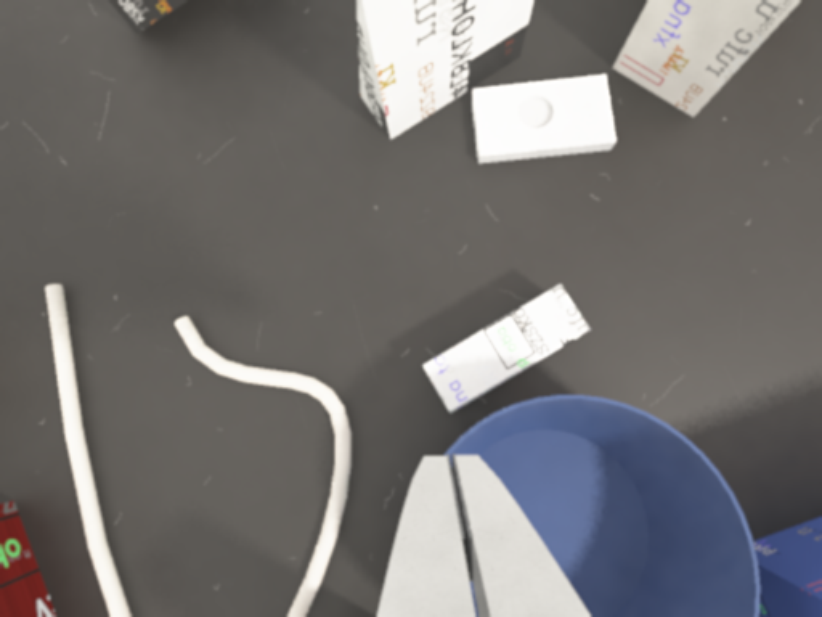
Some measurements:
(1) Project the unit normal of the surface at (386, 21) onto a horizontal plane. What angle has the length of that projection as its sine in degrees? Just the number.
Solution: 90
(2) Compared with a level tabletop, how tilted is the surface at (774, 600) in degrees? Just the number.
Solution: 90
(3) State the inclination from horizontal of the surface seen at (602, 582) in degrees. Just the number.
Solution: 0
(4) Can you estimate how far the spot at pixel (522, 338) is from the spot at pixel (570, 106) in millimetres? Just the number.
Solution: 113
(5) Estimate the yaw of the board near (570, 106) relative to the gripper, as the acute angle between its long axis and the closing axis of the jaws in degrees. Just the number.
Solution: 4
